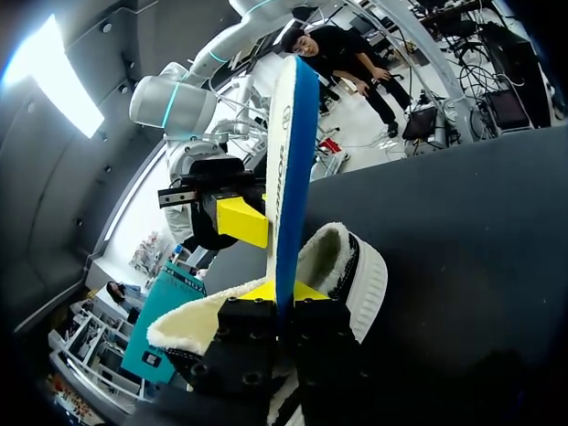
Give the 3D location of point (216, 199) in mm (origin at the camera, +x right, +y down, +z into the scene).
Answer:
(-54, -10, 147)

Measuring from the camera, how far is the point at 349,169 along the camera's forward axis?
184.9 cm

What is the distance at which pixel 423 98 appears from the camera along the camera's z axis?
29.99 inches

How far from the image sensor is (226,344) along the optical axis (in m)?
0.061

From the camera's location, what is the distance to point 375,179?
215 millimetres

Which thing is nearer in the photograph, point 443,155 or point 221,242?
point 443,155

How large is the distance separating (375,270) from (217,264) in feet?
1.732

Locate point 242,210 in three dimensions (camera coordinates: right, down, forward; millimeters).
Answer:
(-28, -2, 131)

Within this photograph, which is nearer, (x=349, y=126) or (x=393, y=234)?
(x=393, y=234)

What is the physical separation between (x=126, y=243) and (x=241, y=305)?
5076 millimetres

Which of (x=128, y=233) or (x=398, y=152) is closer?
(x=398, y=152)

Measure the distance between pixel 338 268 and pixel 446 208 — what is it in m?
0.103

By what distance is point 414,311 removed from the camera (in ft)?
0.318

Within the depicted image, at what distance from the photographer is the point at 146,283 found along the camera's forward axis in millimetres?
3468

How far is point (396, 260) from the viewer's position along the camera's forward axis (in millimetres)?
135

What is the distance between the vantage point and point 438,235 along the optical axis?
0.112m

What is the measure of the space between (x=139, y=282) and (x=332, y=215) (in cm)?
494.0

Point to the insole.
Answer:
(285, 161)
